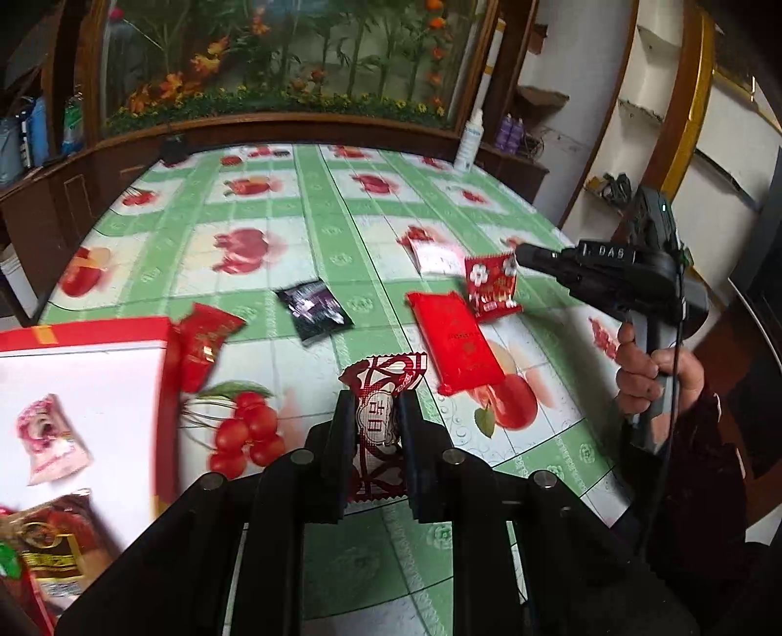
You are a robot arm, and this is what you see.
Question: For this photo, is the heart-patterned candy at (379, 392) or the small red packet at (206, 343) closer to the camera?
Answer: Of the heart-patterned candy at (379, 392) and the small red packet at (206, 343), the lower depth value goes to the heart-patterned candy.

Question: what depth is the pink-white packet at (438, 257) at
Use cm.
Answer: The distance between the lens and the pink-white packet at (438, 257) is 32 centimetres.

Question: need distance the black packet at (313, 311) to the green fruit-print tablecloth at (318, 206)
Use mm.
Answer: From the black packet at (313, 311) to the green fruit-print tablecloth at (318, 206) it is 215 millimetres.

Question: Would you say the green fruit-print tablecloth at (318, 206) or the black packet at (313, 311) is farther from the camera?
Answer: From the camera's viewpoint, the farther of the green fruit-print tablecloth at (318, 206) and the black packet at (313, 311) is the green fruit-print tablecloth.

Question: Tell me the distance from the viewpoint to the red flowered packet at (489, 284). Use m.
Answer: The red flowered packet at (489, 284) lies at roughly 0.27 metres from the camera.

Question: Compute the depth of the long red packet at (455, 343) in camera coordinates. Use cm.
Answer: The camera sees the long red packet at (455, 343) at a depth of 23 centimetres.

